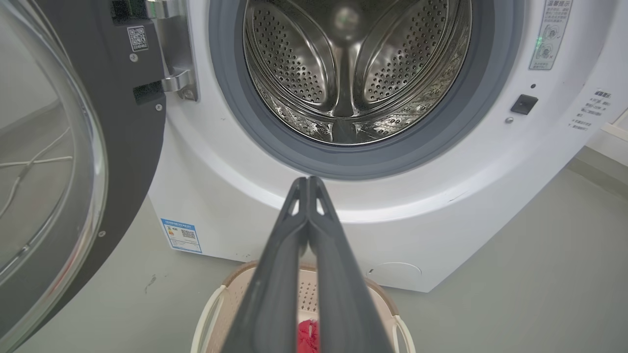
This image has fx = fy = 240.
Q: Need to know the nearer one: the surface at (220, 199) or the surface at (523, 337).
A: That's the surface at (220, 199).
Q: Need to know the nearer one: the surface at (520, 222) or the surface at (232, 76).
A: That's the surface at (232, 76).
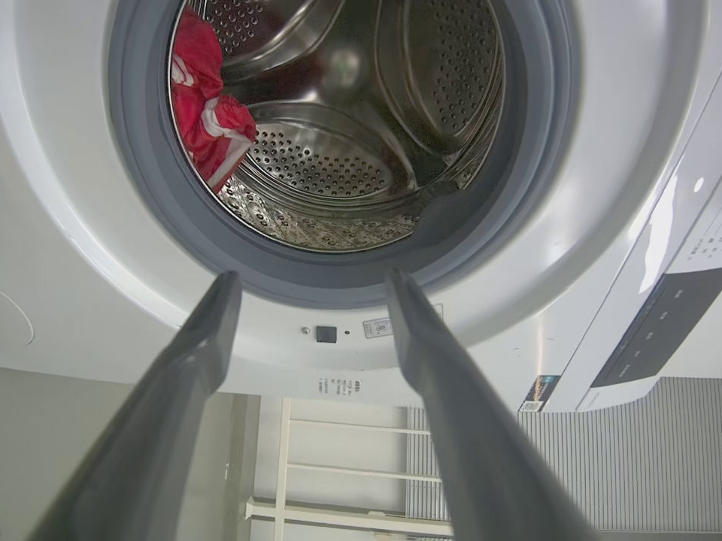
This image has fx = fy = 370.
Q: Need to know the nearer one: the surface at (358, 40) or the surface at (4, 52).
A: That's the surface at (4, 52).
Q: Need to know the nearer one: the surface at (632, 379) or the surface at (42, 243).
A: That's the surface at (42, 243).
